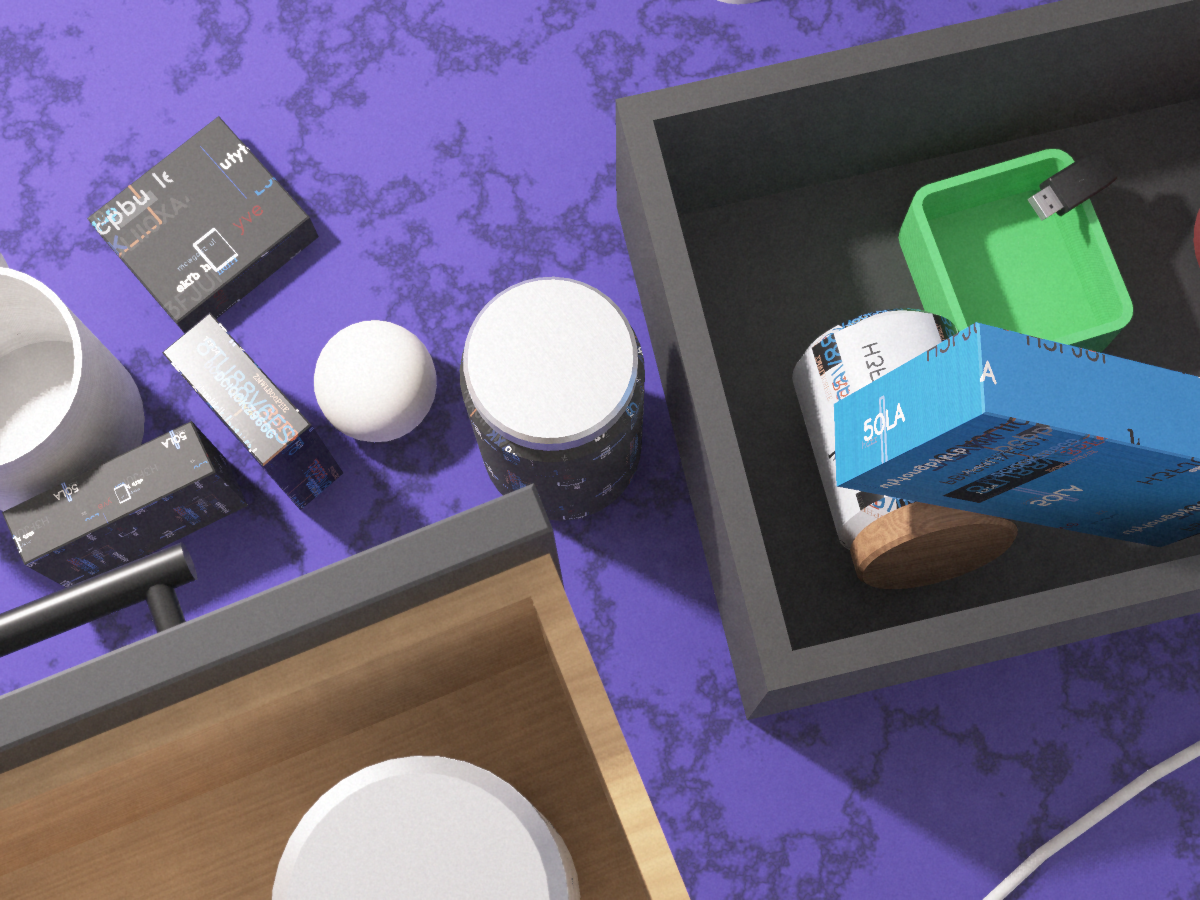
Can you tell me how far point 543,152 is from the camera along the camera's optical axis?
2.852 ft

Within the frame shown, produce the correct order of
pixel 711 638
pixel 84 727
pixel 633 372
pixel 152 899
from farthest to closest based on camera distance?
pixel 711 638
pixel 633 372
pixel 152 899
pixel 84 727

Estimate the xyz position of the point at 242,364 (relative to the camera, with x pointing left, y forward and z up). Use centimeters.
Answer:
(15.4, 75.0, 3.7)

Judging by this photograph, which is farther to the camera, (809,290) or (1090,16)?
(809,290)

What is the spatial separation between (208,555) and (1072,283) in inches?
17.11

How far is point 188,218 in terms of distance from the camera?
0.834 meters

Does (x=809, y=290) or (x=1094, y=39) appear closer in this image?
(x=1094, y=39)

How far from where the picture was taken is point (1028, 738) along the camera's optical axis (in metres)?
0.795

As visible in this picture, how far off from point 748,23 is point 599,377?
0.279 metres

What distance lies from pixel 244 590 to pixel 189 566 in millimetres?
365

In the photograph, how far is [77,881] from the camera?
19.79 inches

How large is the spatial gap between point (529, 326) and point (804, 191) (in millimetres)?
220

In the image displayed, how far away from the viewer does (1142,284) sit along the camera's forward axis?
845 mm

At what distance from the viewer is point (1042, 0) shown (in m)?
0.886

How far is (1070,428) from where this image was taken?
0.636 m

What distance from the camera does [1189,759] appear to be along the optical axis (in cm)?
78.7

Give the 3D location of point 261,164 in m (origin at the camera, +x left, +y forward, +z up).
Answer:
(0.164, 0.840, 0.138)
